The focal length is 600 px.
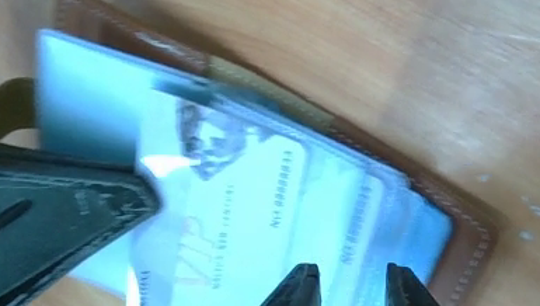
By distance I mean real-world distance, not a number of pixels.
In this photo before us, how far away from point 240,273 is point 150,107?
2.23 inches

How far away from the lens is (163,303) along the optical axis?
20.7 centimetres

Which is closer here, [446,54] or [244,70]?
[446,54]

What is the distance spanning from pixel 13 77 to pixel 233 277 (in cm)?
14.2

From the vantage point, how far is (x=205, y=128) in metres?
0.177

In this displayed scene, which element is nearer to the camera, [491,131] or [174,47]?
[491,131]

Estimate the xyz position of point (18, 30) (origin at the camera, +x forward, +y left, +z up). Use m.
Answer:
(0.259, 0.098, 0.048)

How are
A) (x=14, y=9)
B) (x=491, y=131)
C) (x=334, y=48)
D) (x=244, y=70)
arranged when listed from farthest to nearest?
(x=14, y=9), (x=244, y=70), (x=334, y=48), (x=491, y=131)

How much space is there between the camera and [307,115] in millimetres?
176

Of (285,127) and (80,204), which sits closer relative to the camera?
(285,127)

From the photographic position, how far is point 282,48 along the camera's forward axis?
17.7cm

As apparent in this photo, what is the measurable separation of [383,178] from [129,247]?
0.091 metres

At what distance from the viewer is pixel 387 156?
0.163 meters

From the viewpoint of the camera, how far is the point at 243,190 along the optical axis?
17.8cm

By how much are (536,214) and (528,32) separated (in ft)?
0.142

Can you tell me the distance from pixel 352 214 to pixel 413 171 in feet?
0.065

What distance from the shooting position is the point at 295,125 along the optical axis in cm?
16.9

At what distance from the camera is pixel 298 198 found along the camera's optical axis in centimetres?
16.9

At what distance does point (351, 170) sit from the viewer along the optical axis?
0.522 ft

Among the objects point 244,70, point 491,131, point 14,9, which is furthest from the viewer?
point 14,9

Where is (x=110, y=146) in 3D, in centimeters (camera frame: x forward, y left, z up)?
(19.5, 4.8, 0.1)

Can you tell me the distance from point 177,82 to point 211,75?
0.013 metres

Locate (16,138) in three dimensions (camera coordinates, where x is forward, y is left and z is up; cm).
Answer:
(26.6, 10.4, 0.5)
